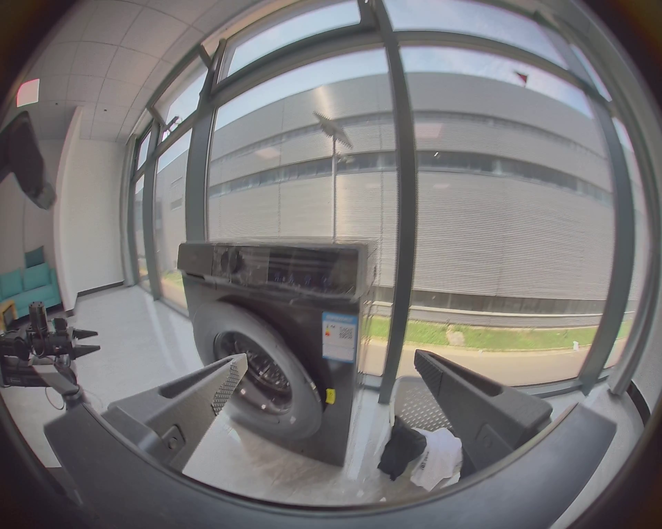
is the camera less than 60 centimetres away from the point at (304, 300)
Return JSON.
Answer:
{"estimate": true}
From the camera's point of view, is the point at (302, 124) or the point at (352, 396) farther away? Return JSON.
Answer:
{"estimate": "point at (302, 124)"}
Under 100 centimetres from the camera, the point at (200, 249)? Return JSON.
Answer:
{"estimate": true}
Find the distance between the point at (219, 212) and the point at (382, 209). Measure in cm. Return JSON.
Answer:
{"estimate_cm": 115.6}
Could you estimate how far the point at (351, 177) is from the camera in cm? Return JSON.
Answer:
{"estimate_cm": 82.6}
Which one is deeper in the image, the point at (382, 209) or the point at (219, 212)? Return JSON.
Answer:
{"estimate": "point at (219, 212)"}
